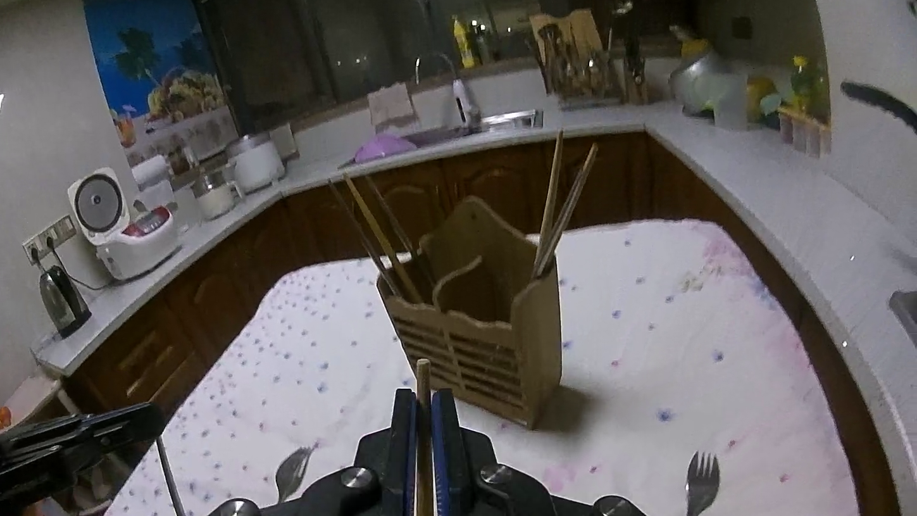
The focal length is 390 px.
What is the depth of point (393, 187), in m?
1.396
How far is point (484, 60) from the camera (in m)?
1.518
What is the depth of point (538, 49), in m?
1.285
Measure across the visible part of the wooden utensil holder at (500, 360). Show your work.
Real size ≈ 18.4 cm
Opposite edges: (416, 254), (559, 383)
Apparent size = sqrt((559 - 416)^2 + (383 - 254)^2) = 193 px
